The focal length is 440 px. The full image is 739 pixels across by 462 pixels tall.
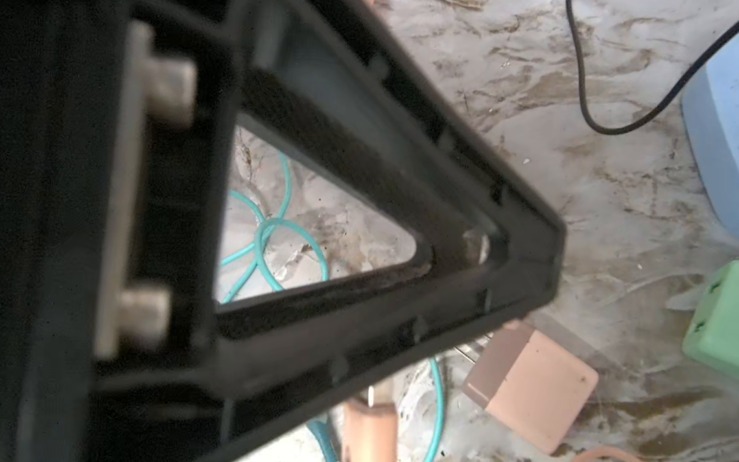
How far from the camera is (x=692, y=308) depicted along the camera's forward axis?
0.200 meters

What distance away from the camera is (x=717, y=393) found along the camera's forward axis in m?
0.187

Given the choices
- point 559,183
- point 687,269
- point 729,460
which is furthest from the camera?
point 559,183

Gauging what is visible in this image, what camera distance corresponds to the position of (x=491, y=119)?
0.257 metres

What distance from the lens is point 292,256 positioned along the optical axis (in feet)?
0.853

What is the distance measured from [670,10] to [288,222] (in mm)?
236

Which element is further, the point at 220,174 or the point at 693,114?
the point at 693,114

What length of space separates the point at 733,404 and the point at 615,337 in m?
0.052

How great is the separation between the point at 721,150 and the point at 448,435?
0.172 m

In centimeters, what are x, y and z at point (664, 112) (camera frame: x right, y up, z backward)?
(15.2, 5.5, -23.5)

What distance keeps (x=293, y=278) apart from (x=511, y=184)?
0.199 metres

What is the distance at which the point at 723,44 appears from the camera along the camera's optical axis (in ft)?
0.705

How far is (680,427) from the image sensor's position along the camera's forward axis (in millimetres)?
185

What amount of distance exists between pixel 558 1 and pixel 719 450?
9.18 inches

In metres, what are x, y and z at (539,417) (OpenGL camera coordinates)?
(0.072, -0.074, -0.177)

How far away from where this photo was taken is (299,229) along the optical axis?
25.9cm

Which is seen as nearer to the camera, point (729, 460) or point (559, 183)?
point (729, 460)

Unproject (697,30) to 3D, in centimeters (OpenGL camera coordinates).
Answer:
(17.3, 9.7, -24.5)

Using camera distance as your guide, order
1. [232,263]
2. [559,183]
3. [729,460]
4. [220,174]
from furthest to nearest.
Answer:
[232,263], [559,183], [729,460], [220,174]

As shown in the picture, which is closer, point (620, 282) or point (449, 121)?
point (449, 121)

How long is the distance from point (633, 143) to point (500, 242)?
0.655 ft

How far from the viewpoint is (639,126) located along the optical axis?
0.235 meters

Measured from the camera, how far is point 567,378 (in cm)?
18.0
